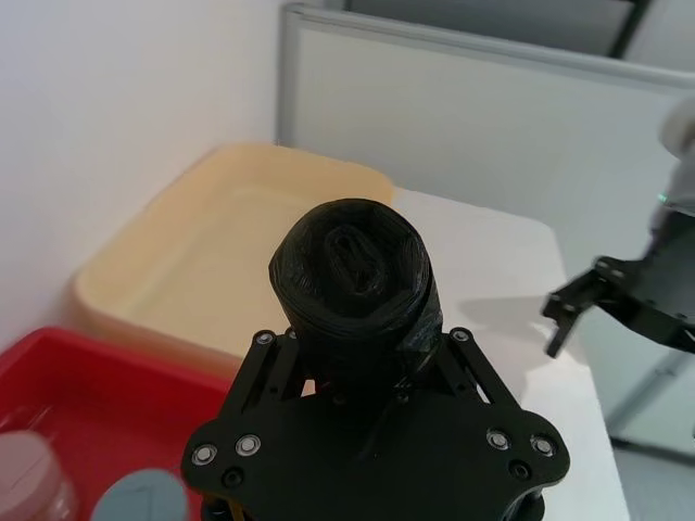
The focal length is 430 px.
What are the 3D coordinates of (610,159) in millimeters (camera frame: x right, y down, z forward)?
(513, -199, 823)

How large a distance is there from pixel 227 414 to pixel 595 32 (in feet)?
3.373

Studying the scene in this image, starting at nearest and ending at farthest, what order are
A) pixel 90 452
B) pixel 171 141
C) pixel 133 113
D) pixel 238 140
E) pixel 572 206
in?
pixel 90 452
pixel 133 113
pixel 171 141
pixel 238 140
pixel 572 206

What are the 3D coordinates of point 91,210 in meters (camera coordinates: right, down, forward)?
(-0.237, -0.048, 0.395)

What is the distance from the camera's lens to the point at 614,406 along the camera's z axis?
1.309m

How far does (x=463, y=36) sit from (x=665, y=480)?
1522 millimetres

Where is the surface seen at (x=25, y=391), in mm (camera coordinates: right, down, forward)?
(-248, 100, 326)

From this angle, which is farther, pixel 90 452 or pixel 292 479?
pixel 90 452

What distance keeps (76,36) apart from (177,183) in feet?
0.723

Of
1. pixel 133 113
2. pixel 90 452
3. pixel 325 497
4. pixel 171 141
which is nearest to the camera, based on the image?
pixel 325 497

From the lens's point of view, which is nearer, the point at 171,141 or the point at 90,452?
the point at 90,452

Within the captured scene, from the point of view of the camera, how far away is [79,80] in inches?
13.74

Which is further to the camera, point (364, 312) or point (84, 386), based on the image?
point (84, 386)

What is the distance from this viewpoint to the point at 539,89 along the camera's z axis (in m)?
0.779

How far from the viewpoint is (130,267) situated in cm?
46.0

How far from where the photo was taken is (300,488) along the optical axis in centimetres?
10.0

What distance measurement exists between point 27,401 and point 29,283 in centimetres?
9.1

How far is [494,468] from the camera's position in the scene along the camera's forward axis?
0.339 feet

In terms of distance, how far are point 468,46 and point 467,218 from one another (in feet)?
1.025

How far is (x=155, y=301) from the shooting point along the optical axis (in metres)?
0.493

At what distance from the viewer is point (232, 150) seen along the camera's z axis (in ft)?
2.071

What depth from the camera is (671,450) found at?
4.635ft

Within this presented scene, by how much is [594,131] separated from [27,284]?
89.8 centimetres
